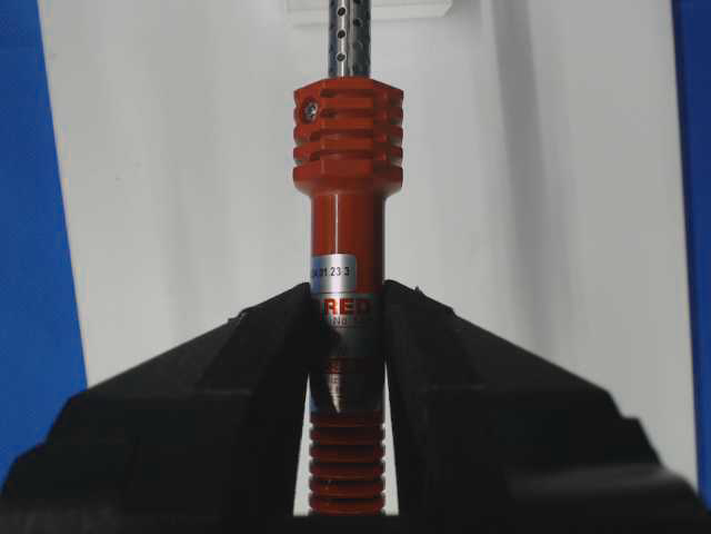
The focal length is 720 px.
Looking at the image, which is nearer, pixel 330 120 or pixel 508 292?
pixel 330 120

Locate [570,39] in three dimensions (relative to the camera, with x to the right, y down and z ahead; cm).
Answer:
(8.0, -8.7, 26.4)

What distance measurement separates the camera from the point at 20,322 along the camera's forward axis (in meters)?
0.259

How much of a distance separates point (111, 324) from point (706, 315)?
8.92 inches

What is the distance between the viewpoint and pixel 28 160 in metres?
0.256

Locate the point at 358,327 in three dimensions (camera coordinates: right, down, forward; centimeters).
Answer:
(0.2, 1.1, 15.3)

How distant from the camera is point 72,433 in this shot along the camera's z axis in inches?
3.08

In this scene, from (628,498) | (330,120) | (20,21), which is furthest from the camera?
(20,21)

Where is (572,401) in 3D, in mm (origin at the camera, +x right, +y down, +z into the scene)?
(25, 14, 81)

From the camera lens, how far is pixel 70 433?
7.8 cm

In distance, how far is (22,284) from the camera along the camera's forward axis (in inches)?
10.17

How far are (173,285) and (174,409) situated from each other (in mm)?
182

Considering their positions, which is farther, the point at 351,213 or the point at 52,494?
the point at 351,213

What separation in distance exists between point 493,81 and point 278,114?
0.079m

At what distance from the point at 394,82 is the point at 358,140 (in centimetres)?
11.7

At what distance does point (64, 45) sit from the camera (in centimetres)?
25.0

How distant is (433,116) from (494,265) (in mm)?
59

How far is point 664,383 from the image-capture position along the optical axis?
0.274m

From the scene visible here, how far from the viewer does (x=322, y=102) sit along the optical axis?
5.97 inches

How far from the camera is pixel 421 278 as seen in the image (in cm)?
26.4

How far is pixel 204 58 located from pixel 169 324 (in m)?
0.095

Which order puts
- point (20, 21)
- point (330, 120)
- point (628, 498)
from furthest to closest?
point (20, 21) → point (330, 120) → point (628, 498)

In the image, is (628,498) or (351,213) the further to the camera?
(351,213)
